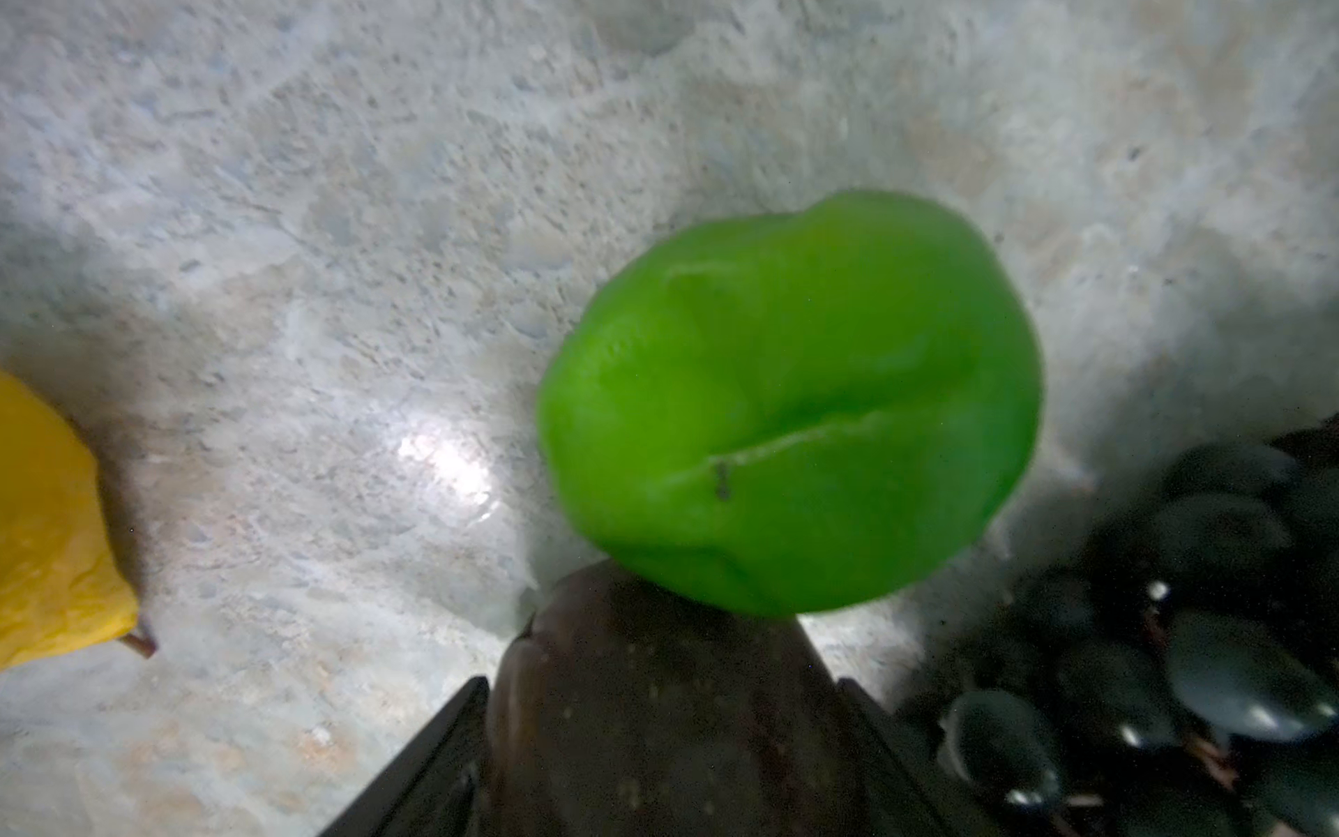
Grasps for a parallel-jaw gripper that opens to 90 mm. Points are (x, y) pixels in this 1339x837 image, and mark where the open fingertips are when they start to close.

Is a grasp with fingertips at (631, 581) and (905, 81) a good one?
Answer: Yes

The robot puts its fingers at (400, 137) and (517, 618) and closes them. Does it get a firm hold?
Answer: No

